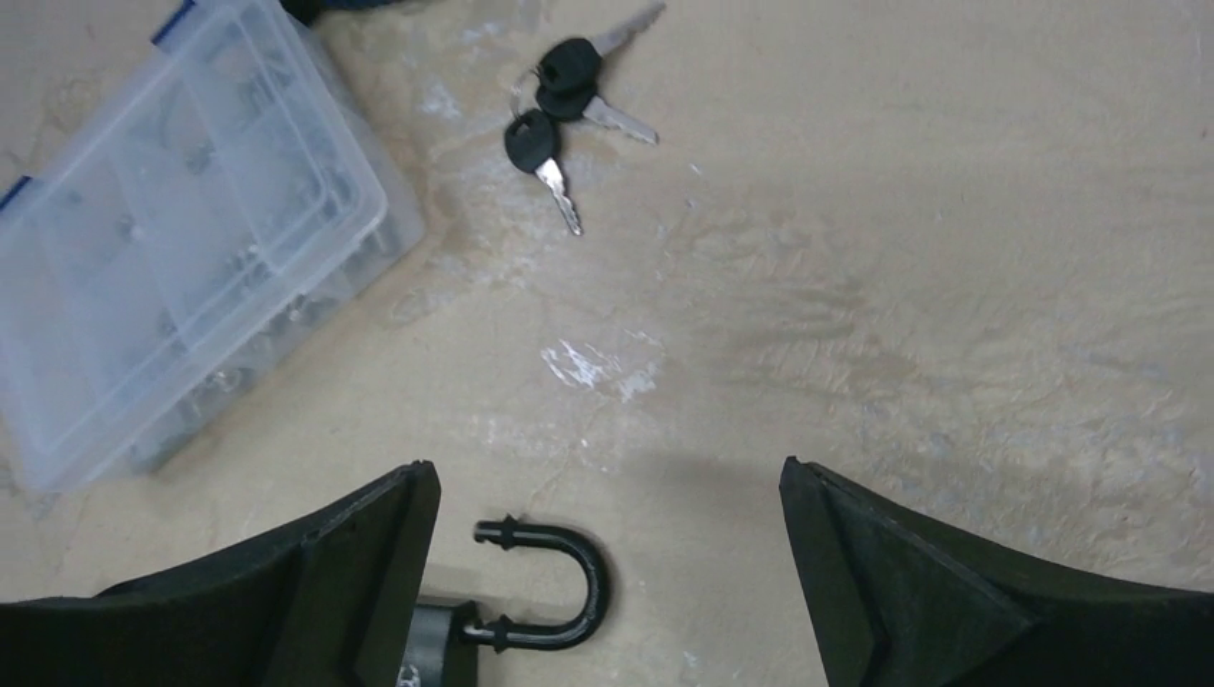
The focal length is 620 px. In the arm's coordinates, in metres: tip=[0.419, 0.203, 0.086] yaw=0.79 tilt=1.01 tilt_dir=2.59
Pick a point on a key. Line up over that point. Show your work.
Key: at (533, 136)
Where the gripper would land: (684, 457)
Gap right in the picture: about -0.055 m
Gap up in the picture: about 0.123 m
Picture right, in the arm's axes = (cos(yaw), sin(yaw)) = (cos(0.79), sin(0.79)) = (0.704, 0.710)
Picture up, in the arm's axes = (-sin(yaw), cos(yaw)) = (-0.710, 0.704)
Move = gap right * picture right + gap up * picture up = -0.055 * (0.704, 0.710) + 0.123 * (-0.710, 0.704) = (-0.126, 0.048) m
Target = tip + move = (0.419, 0.203) + (-0.126, 0.048) = (0.293, 0.251) m
Distance to move = sqrt((-0.126)^2 + 0.048^2) = 0.135 m
Lined up already (within 0.02 m)? 0.135 >= 0.02, so no
